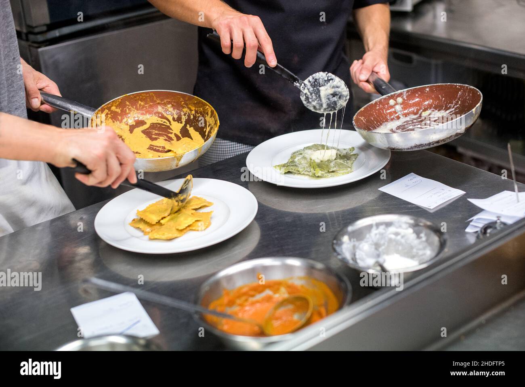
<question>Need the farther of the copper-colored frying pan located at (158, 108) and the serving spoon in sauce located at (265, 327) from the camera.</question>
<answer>The copper-colored frying pan</answer>
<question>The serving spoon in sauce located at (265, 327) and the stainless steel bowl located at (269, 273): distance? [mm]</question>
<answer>118 mm</answer>
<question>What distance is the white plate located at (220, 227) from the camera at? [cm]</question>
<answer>144.2 cm</answer>
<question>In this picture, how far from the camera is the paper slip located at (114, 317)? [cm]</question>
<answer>126.9 cm</answer>
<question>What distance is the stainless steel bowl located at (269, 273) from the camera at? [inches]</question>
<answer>51.0 in</answer>
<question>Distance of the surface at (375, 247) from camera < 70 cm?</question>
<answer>No</answer>
